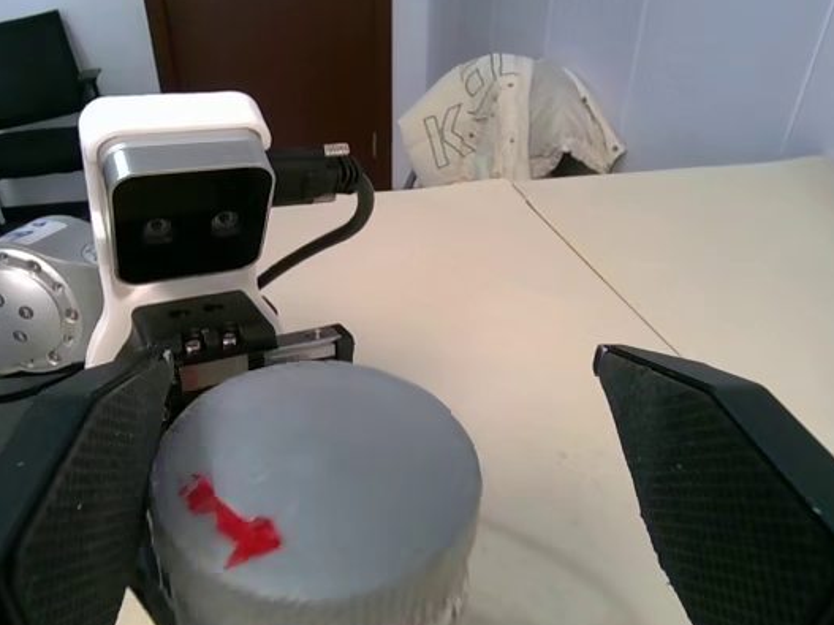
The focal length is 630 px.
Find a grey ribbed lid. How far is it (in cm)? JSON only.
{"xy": [341, 453], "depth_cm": 9.2}
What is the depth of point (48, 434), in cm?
6.7
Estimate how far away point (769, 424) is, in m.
0.068
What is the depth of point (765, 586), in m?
0.064
